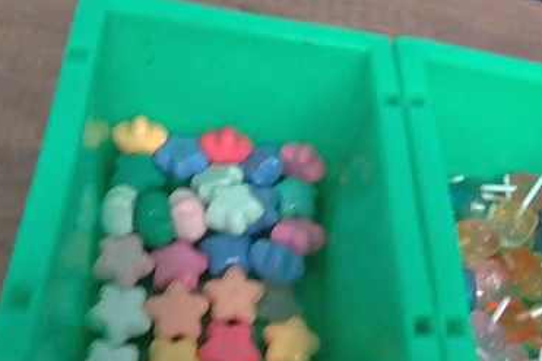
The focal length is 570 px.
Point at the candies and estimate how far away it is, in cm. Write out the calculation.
Position in the image: (196, 320)
Edges: (149, 299), (203, 326)
Size in pixels = sqrt((203 - 149)^2 + (326 - 299)^2) = 60 px
Real size ≈ 2.3 cm
Distance from the camera = focal length * real size / size in pixels = 570 * 2.3 / 60 = 21.9 cm
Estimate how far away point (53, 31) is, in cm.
29.9
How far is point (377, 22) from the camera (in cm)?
36.0
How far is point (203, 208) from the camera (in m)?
0.24
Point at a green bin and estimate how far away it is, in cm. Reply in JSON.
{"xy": [38, 276], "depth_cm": 15.2}
